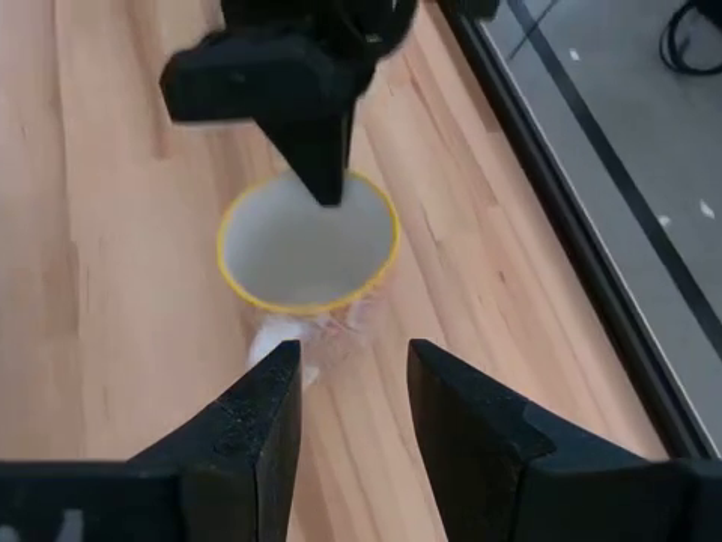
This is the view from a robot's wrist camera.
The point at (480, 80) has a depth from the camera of 19.8in.
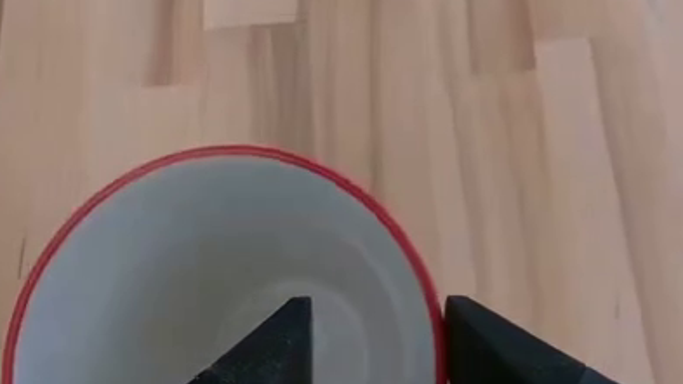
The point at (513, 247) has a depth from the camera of 8.5in.
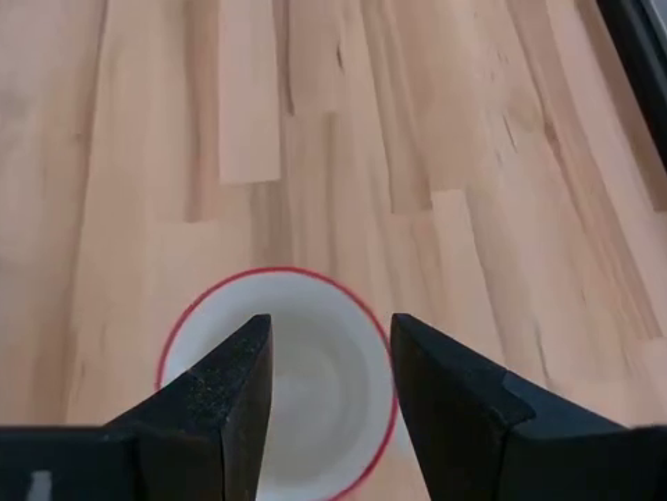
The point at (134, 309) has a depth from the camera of 10.7in.
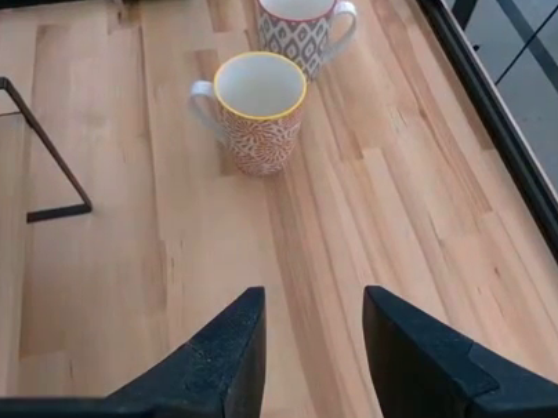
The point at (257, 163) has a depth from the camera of 18.7in.
